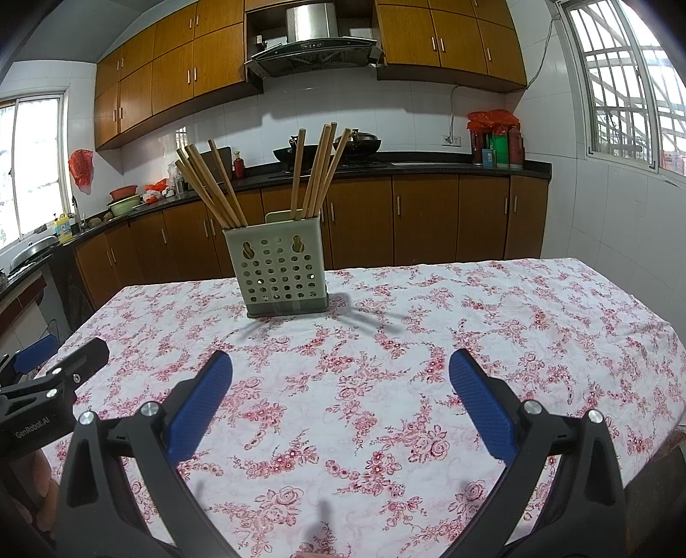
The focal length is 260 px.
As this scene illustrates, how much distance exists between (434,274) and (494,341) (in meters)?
0.21

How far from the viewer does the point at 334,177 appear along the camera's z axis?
140.7cm

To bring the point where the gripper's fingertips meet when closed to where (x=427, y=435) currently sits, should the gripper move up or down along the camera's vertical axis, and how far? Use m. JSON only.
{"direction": "down", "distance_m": 0.101}

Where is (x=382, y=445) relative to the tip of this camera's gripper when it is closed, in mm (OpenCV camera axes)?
(35, 106, 63)

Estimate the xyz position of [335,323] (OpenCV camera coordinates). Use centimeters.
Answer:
(-0.7, 6.1, 36.7)

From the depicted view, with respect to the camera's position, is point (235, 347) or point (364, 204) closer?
point (235, 347)

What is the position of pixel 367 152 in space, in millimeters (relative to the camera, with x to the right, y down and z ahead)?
(167, -816, 1548)

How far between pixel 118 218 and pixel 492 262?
2.21 meters

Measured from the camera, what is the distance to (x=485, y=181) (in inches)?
54.00

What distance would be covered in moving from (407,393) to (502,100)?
2490 mm

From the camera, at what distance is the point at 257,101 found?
165.9 centimetres

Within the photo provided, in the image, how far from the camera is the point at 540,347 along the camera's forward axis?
0.850 ft

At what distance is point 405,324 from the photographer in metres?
0.35

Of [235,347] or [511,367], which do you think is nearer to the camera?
[511,367]

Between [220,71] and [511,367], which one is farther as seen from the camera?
[220,71]

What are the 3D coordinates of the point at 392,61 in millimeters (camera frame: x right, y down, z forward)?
(328, -1394, 1231)

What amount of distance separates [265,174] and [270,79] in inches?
32.38

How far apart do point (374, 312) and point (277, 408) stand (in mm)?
201

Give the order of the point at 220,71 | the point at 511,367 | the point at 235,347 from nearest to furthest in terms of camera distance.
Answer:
the point at 511,367 < the point at 235,347 < the point at 220,71

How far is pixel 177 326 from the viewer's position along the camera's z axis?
0.38 meters

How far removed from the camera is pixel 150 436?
0.159 ft

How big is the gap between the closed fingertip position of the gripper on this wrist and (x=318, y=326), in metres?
0.24

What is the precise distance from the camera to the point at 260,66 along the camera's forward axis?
1285mm

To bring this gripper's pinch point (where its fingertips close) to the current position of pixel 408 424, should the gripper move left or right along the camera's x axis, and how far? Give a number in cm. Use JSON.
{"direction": "right", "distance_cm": 6.0}

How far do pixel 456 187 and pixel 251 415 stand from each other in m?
1.57

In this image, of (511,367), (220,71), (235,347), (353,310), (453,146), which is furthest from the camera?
(453,146)

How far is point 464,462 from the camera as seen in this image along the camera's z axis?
0.16m
